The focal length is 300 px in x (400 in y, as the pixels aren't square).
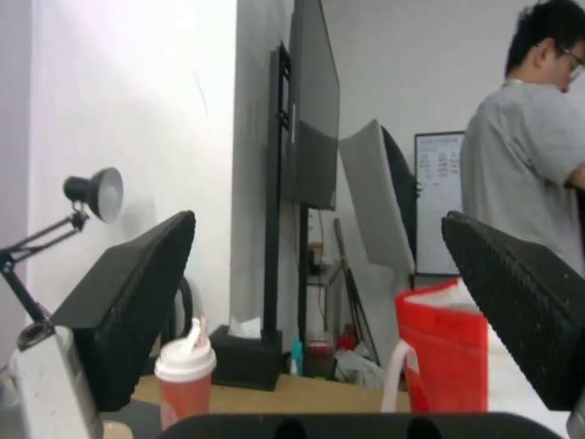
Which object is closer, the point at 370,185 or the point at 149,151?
the point at 149,151

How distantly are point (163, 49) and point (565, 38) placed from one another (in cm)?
136.6

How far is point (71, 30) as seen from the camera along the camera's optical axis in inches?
43.00

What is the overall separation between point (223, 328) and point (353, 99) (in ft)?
8.03

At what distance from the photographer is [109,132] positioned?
105.2 centimetres

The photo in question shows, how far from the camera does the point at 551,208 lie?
35.61 inches

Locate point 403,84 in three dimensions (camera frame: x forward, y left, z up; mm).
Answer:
(2787, -1034, 953)

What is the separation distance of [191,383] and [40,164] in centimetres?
112.8

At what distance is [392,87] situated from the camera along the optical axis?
2.81 meters

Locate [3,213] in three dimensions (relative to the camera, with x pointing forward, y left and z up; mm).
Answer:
(1058, 1047, 15)

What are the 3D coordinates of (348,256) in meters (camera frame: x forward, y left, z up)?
(3.181, -0.592, -0.307)

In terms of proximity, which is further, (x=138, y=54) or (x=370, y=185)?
(x=370, y=185)

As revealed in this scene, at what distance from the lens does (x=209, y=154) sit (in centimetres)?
95.7

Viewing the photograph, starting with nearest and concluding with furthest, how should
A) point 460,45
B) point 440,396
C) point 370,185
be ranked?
point 440,396 → point 370,185 → point 460,45

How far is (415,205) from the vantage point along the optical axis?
1885mm

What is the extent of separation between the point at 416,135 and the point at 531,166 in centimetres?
179.3

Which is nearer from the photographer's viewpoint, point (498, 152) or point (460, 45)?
point (498, 152)

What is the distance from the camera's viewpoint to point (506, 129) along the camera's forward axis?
3.116 feet

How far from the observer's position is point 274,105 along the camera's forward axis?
1.03 metres

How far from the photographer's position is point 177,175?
3.236ft

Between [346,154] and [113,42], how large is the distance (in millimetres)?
1379

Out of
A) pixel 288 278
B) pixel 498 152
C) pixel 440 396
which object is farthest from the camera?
pixel 288 278
